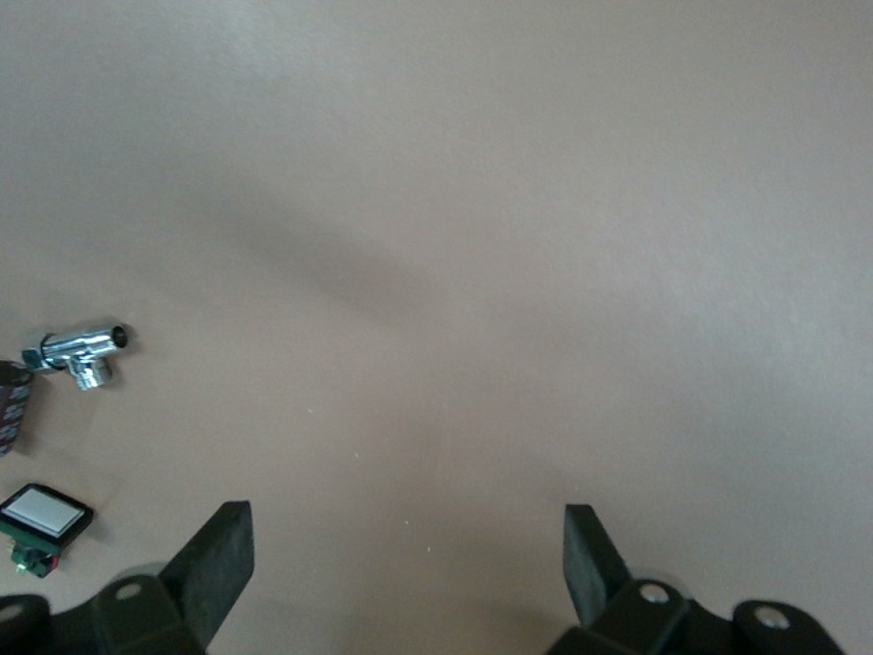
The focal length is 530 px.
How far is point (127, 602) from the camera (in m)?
0.10
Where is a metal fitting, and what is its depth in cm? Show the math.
Location: (79, 354)
Edges: (73, 333), (81, 388)
Size in pixels = sqrt((81 - 73)**2 + (388 - 333)**2) = 56 px
Actual size ~ 3.6 cm
Depth = focal length * actual size / size in pixels = 530 * 3.6 / 56 = 34.1 cm
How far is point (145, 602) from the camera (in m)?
0.10
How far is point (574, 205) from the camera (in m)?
0.30
